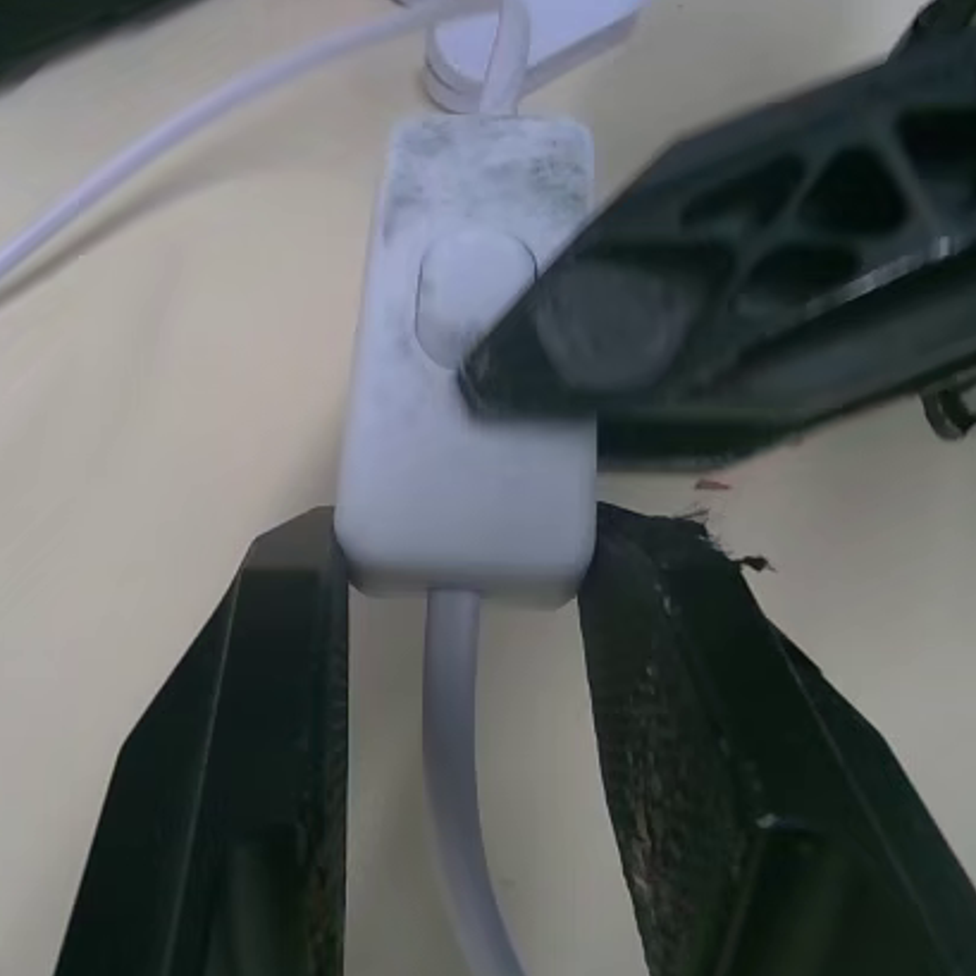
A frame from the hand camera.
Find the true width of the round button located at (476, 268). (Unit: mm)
13 mm
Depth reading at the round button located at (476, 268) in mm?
89 mm
